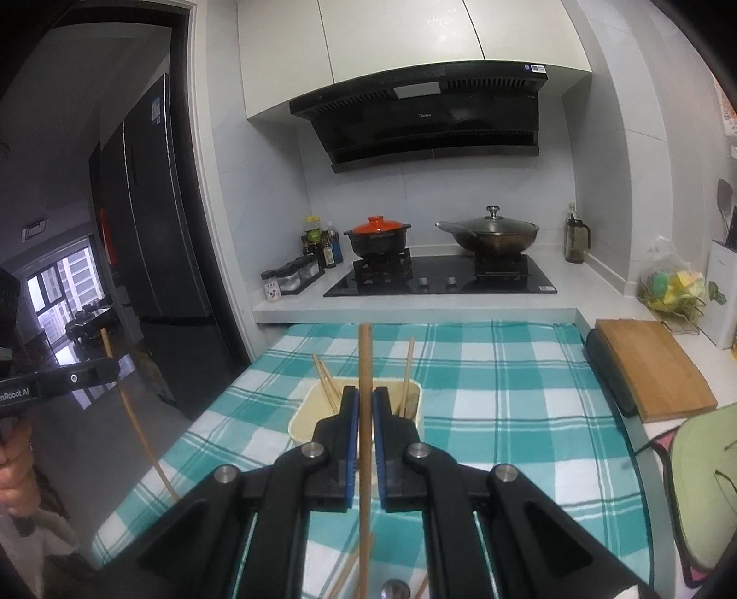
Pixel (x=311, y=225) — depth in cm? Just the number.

124.4

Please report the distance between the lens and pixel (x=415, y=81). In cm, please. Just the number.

63.5

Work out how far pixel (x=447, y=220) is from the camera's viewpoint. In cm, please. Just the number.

114.9

